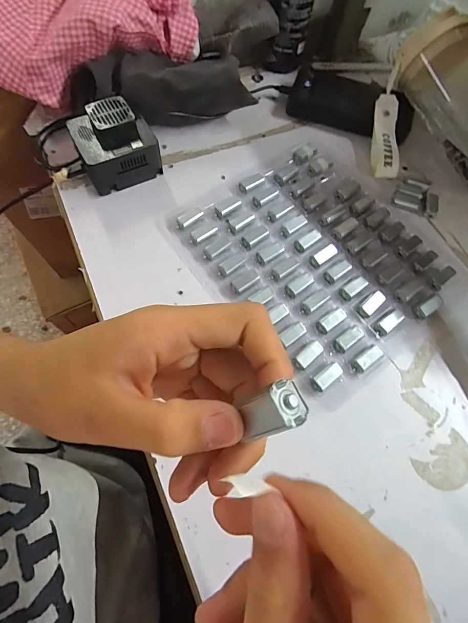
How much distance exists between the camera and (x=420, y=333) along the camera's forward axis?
0.34 meters

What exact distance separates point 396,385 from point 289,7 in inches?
18.03

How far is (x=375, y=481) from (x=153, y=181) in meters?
0.37

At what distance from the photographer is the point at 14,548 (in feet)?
0.63

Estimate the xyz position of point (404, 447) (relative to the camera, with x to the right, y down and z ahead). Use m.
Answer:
(0.148, 0.118, 0.302)

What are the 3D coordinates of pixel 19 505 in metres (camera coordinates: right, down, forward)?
(-0.126, 0.114, 0.205)

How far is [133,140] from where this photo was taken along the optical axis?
0.36 m

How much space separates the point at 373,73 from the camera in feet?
1.64

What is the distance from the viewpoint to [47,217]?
1.880ft

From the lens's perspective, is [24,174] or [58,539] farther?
[24,174]

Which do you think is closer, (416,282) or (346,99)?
(416,282)

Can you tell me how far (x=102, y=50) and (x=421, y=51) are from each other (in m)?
0.35

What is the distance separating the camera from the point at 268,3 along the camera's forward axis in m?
0.43

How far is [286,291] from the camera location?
0.35 metres

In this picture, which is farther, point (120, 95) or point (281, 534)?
point (120, 95)

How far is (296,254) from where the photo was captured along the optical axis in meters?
0.37

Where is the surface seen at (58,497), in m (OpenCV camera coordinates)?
(-0.125, 0.132, 0.248)

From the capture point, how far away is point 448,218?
15.82 inches

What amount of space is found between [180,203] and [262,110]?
0.19 meters

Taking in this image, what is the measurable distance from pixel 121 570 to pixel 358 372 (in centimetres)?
30.3

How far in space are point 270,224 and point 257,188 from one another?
1.88 inches

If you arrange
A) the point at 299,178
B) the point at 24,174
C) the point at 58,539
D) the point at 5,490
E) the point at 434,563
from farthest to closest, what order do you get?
the point at 24,174 > the point at 299,178 > the point at 434,563 > the point at 58,539 > the point at 5,490

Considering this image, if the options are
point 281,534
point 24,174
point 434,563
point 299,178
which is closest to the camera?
point 281,534
